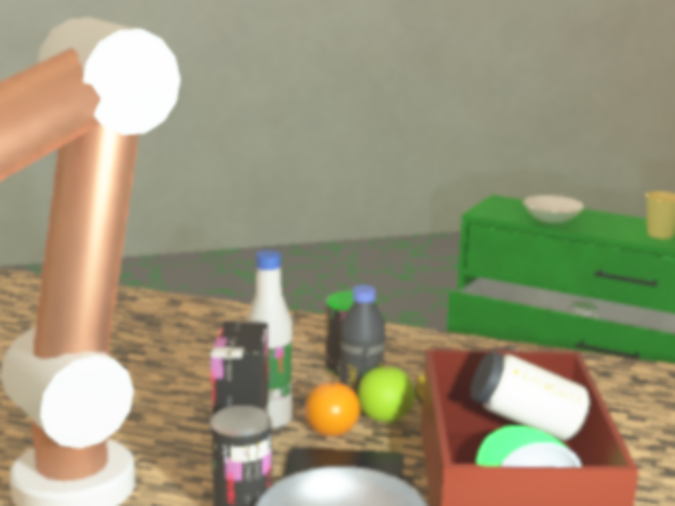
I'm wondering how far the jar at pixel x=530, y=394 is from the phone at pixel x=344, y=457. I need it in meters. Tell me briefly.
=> 0.26m
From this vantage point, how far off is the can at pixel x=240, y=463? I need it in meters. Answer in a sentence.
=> I'd estimate 1.14m.
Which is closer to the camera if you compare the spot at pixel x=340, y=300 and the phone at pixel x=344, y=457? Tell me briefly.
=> The phone at pixel x=344, y=457.
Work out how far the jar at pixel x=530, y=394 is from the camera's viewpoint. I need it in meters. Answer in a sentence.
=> The jar at pixel x=530, y=394 sits about 1.19m away.
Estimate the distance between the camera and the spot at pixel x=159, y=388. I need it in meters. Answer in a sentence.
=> That's 1.50m.
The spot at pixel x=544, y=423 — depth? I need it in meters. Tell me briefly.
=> Close to 1.20m.
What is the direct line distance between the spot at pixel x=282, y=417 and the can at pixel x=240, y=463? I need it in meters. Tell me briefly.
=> 0.26m or so.
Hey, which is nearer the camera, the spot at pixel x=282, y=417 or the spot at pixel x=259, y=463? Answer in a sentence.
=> The closer one is the spot at pixel x=259, y=463.
